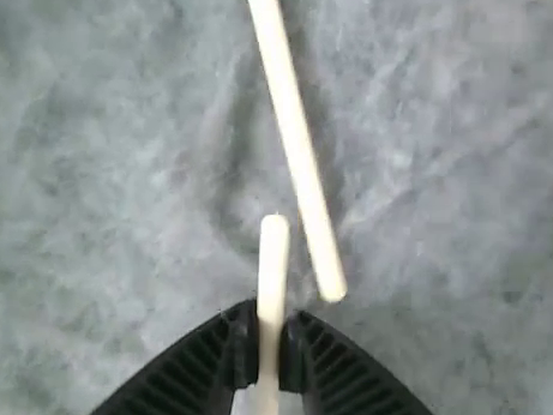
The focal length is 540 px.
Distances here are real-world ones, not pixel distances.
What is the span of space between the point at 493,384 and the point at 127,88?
11.9cm

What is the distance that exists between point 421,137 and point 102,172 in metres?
0.076

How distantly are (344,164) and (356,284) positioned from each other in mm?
31

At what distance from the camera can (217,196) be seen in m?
0.131

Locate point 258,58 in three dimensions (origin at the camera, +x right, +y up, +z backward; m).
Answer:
(-0.004, 0.034, -0.125)

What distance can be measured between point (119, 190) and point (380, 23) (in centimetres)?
7.2

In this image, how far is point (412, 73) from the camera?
127 millimetres

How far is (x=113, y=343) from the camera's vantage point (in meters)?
0.137

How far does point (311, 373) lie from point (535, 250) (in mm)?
71

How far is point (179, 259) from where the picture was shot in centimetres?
13.4

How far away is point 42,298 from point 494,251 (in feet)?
0.371

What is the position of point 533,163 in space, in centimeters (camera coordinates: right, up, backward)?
(6.3, 1.1, -13.1)

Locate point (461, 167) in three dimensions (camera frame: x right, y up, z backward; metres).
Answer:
(0.045, 0.010, -0.131)

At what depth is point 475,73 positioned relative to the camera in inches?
5.00

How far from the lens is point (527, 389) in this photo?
0.141 meters

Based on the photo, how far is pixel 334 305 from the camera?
13.6cm

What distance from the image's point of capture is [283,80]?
0.406 feet

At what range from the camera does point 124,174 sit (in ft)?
0.426
